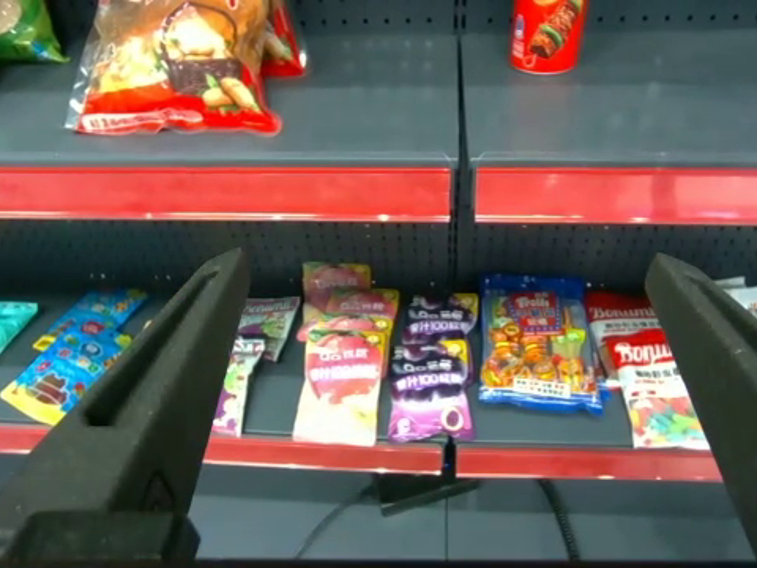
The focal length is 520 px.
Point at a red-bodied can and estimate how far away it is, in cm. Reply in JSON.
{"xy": [551, 33], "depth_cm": 45.9}
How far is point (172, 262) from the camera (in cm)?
84.9
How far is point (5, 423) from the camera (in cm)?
74.4
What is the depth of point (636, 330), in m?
0.71
